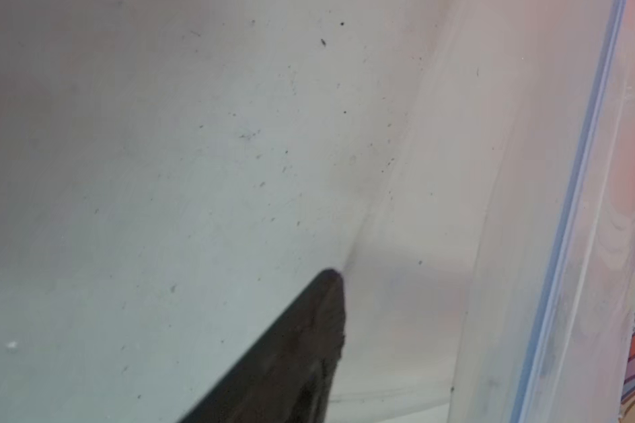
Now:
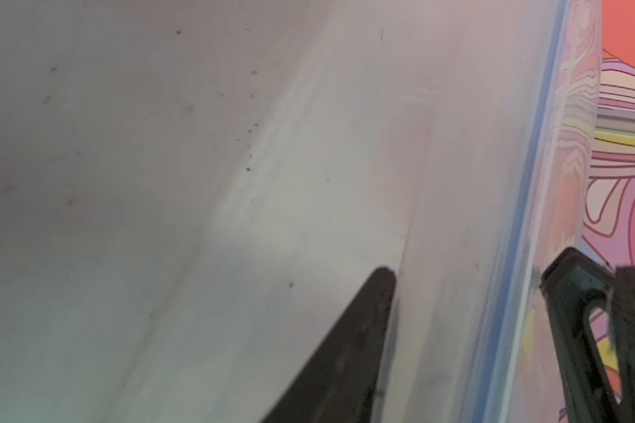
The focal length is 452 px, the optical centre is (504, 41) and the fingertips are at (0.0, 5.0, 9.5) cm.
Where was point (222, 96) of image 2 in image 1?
[370, 146]
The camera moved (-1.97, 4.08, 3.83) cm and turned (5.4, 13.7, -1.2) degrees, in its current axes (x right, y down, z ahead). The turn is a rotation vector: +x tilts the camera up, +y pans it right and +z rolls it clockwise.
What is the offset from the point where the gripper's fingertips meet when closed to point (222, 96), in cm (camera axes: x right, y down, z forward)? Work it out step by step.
Match in image 1: (370, 146)
Lens distortion: small
Without the rotation = (370, 146) rotated by (-5.4, -13.7, 1.2) degrees = (231, 202)
Disparity in y = 202 - 96 = 106 px
Pixels from centre = 202 - 41 = 161 px
Depth = (focal length · move down - pixels from centre · move ahead) / disparity = (452 · 4.08 - 161 · 3.83) / 106 = (1844.16 - 616.63) / 106 = 1227.53 / 106 = 11.6 cm
Right of the camera = (x - centre x) · depth / focal length = (222 - 504) · 11.6 / 452 = -7.2 cm
Down from the camera = (y - centre y) · depth / focal length = (96 - 41) · 11.6 / 452 = 1.4 cm
From the fingertips = (right, down, depth) - fingertips = (-7.2, 1.4, 11.6) - (0.0, 5.0, 9.5) = (-7.2, -3.6, 2.1) cm
Would the fingertips close on that exact spot? no
